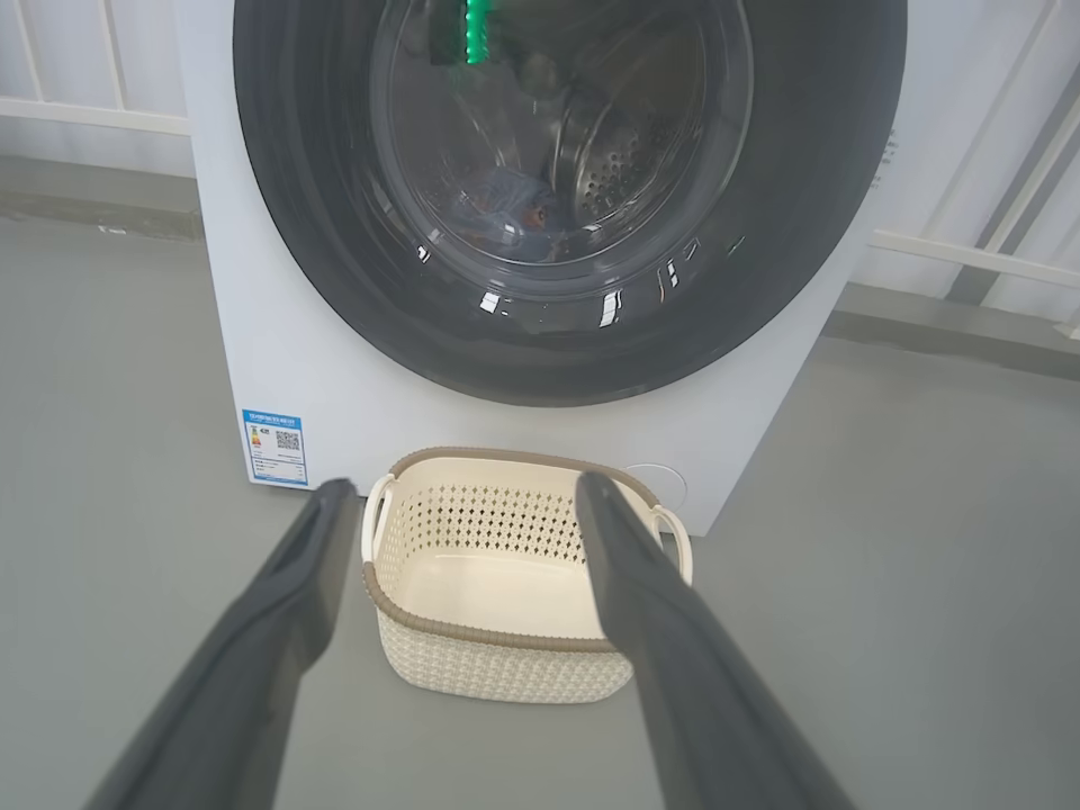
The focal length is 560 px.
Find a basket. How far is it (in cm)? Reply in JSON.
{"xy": [495, 669], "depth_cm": 44.4}
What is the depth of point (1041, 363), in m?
1.306
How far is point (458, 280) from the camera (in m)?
0.504
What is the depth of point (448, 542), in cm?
63.5
